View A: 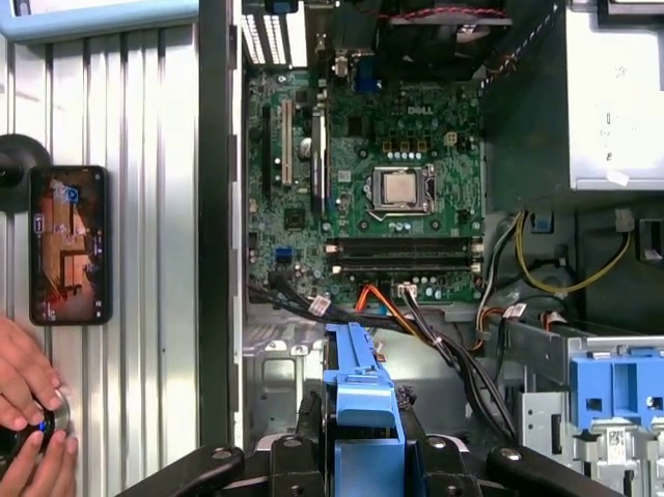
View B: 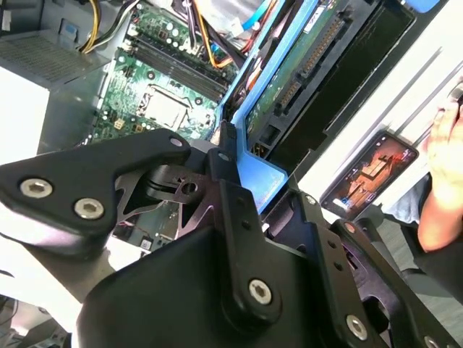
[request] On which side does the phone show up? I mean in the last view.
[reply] right
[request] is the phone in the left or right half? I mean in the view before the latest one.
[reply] left
